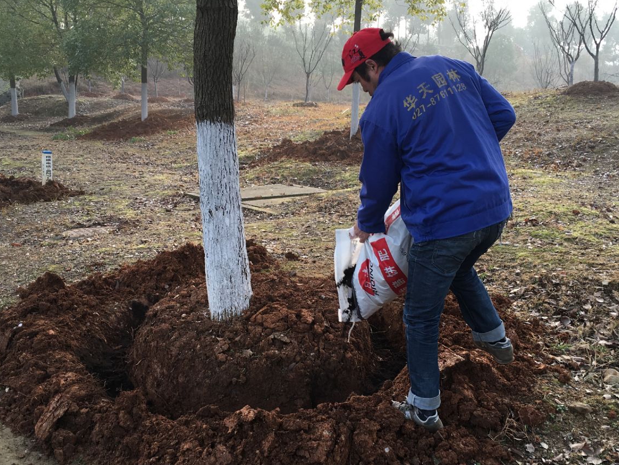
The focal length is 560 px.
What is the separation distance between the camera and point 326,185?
11.5 meters

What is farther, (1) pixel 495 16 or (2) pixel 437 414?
(1) pixel 495 16

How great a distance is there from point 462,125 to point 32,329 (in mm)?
3299

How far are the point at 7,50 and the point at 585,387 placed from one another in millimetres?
28428

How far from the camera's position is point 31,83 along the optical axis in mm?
39178

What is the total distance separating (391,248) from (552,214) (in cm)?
509

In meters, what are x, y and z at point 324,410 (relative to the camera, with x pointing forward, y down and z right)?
(2.91, 0.94, 0.08)

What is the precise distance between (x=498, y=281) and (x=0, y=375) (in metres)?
4.10

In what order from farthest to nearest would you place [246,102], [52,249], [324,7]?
[246,102] → [324,7] → [52,249]

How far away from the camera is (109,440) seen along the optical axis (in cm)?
302

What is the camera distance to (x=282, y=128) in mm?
21092

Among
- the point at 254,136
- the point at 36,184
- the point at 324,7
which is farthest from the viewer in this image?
the point at 254,136

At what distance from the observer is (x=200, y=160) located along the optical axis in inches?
143

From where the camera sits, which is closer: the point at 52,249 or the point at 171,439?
the point at 171,439

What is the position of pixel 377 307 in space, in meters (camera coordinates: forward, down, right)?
(2.96, 0.40, 0.36)

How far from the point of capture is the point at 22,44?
1013 inches

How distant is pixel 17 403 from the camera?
11.4 feet

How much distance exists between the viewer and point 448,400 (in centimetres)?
294

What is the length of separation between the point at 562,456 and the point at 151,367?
2.47 m

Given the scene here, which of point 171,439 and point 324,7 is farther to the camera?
point 324,7

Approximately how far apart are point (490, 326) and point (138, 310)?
287 centimetres

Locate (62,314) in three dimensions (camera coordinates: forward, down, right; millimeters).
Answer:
(4351, 642, -1919)

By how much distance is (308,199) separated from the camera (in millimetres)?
9906
